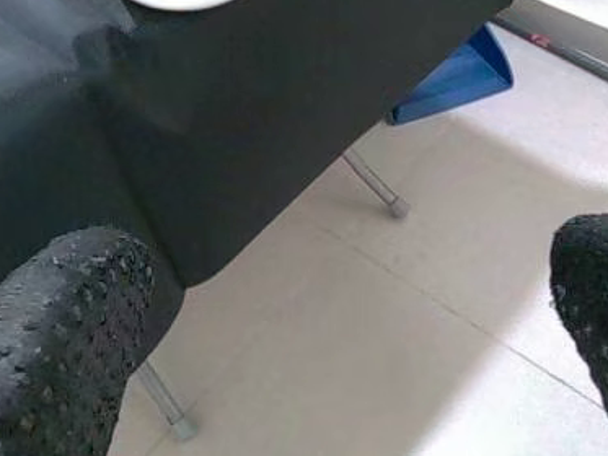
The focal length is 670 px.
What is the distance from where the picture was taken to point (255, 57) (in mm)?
239

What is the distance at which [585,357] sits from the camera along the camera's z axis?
93mm

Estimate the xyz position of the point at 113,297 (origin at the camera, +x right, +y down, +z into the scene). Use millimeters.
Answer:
(-24, 9, 85)

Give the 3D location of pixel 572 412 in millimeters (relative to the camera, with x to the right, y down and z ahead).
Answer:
(347, 238, 868)

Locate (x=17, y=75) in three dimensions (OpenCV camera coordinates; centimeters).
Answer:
(-8.5, -4.5, 19.5)

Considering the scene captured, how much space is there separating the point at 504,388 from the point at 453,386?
66 millimetres

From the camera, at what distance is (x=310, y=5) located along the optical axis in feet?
0.812

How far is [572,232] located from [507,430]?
832 millimetres

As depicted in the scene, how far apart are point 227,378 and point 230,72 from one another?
2.404 feet

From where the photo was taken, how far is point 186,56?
21.7 cm

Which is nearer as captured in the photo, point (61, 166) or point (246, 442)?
point (61, 166)

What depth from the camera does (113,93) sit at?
206 mm

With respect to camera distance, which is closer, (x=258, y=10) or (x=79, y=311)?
(x=79, y=311)

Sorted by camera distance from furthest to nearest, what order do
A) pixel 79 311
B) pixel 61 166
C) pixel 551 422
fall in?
pixel 551 422
pixel 61 166
pixel 79 311

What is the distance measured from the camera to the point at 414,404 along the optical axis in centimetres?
88.1

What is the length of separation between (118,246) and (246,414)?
0.830m

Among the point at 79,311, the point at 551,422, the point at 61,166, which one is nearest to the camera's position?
the point at 79,311

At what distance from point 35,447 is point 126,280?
0.029 m

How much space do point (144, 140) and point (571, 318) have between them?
0.161 m

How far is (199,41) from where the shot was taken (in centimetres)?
21.8

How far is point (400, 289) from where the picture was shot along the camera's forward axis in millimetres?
981

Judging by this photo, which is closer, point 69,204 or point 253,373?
point 69,204

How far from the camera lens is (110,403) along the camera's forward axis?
0.083m
